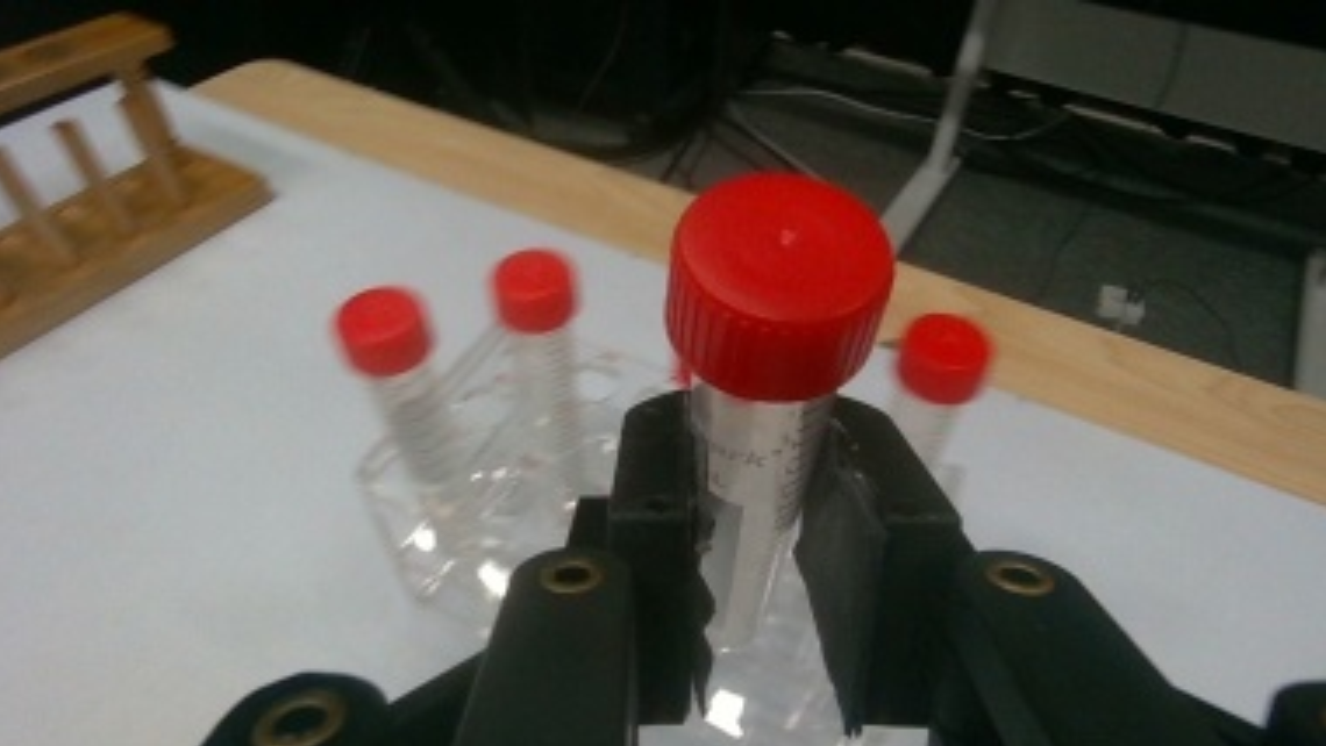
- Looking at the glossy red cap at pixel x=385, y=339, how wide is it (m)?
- 0.019 metres
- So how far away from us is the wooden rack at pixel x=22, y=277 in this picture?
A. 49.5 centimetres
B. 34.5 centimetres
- B
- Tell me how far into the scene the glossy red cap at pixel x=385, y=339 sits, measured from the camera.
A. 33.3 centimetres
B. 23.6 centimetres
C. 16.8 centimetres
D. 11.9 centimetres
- C
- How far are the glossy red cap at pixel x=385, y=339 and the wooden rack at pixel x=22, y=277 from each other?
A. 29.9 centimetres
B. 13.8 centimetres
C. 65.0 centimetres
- A
